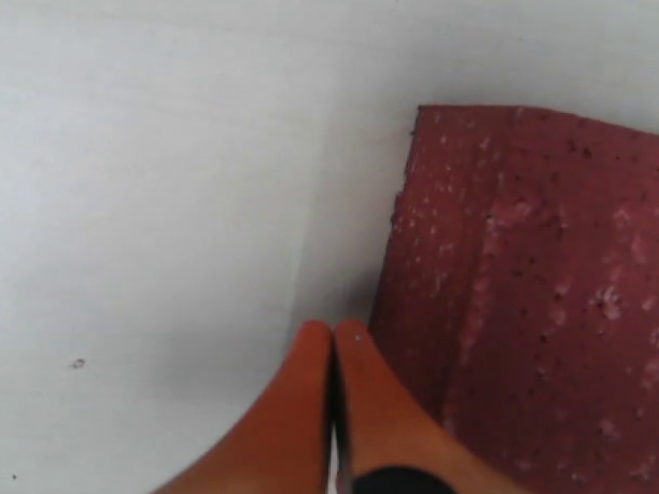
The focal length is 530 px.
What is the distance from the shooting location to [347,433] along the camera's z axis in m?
0.08

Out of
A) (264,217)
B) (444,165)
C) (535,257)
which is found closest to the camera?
(535,257)

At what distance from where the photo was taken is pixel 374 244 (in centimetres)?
15.4

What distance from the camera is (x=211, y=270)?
144 millimetres

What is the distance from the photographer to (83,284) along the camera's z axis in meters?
0.14

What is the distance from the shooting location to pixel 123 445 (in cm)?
14.9

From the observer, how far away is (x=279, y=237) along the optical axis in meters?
0.15

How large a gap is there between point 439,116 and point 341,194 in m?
0.03

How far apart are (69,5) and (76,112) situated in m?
0.02

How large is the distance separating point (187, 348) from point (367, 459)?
9.0 cm

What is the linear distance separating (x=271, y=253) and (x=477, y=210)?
0.06 metres

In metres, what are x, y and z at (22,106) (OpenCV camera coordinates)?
(-0.071, -0.033, 0.123)

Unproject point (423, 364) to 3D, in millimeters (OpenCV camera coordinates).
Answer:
(21, 26, 118)

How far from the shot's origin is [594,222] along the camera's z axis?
0.344 ft

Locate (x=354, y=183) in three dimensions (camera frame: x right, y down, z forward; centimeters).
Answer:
(0.7, -1.8, 14.8)

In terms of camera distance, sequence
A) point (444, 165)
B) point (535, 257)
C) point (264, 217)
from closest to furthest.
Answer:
point (535, 257), point (444, 165), point (264, 217)

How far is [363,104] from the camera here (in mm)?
143

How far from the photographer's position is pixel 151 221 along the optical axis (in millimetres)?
137

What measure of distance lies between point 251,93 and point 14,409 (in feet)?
0.33

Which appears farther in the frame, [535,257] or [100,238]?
[100,238]

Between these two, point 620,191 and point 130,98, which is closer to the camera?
point 620,191

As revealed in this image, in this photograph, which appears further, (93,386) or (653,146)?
(93,386)

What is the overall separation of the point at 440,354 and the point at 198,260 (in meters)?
0.07
